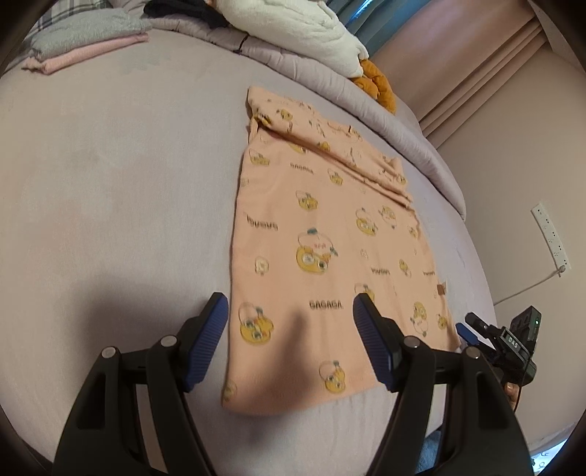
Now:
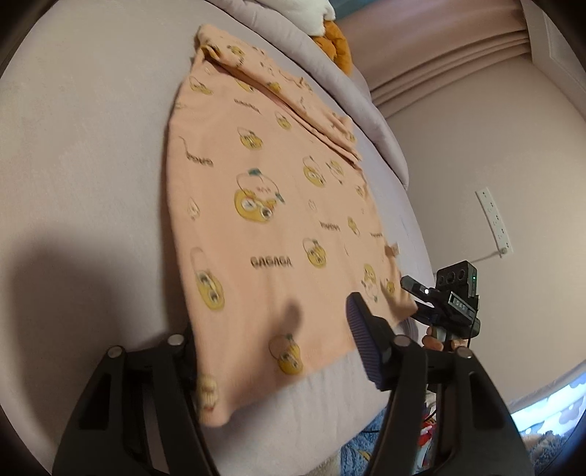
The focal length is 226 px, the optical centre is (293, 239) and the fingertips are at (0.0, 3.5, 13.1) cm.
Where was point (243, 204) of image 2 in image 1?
[303, 259]
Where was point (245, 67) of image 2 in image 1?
[295, 131]
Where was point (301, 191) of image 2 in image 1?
[354, 242]
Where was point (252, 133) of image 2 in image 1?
[309, 194]
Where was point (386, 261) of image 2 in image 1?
[438, 297]
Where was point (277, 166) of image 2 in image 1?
[331, 223]
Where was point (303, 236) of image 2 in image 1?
[354, 282]
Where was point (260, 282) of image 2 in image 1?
[315, 320]
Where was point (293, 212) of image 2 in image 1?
[346, 262]
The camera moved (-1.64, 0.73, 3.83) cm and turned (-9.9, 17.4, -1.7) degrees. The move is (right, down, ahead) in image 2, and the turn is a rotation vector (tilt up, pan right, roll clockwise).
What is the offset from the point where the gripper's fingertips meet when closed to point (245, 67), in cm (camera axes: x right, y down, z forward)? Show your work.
Same point in image 1: (295, 131)
Lens distortion: too large to triangulate
Depth by eye ≈ 20.0 cm
Right of the camera ≈ -5.6 cm
Down from the camera ≈ -19.9 cm
Offset = (right, down, depth) - fingertips = (-5.6, -19.9, 20.0) - (0.0, 3.5, 13.1) = (-5.6, -23.4, 6.9) cm
Is that point where the fingertips would close? no
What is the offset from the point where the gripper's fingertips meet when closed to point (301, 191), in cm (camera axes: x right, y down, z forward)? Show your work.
Same point in image 1: (354, 242)
Lens distortion: small
With the camera's turn undone = (354, 242) rotated by (9.9, -17.4, 1.7) degrees = (285, 204)
Disparity in x = 285 - 301 = -16 px
Pixels from centre = 285 - 293 = -8 px
Depth = (focal length * move right - pixels from centre * move ahead) / disparity = (226 * (-1.64) - (-8) * 3.83) / (-16) = (-370.64 - (-30.64)) / (-16) = -340 / (-16) = 21.2 cm
Right of the camera = (x - centre x) * depth / focal length = (301 - 293) * 21.2 / 226 = 0.8 cm
Down from the camera = (y - centre y) * depth / focal length = (191 - 239) * 21.2 / 226 = -4.5 cm
Offset = (right, down, depth) - fingertips = (0.8, -4.5, 21.2) - (0.0, 3.5, 13.1) = (0.8, -8.0, 8.1) cm
Is that point where the fingertips would close? no
